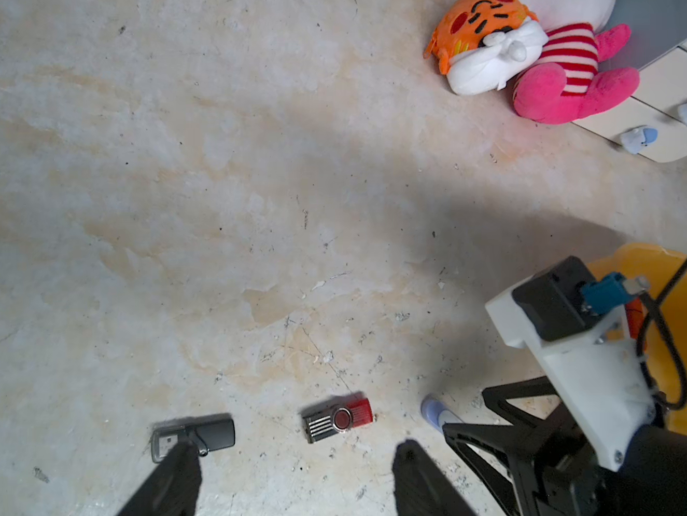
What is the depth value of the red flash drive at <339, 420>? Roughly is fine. approx. 26 cm
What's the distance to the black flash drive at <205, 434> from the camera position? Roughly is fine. approx. 23 cm
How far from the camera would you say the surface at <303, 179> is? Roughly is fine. approx. 31 cm
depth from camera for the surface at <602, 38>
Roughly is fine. approx. 41 cm
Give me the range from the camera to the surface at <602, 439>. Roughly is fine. approx. 18 cm
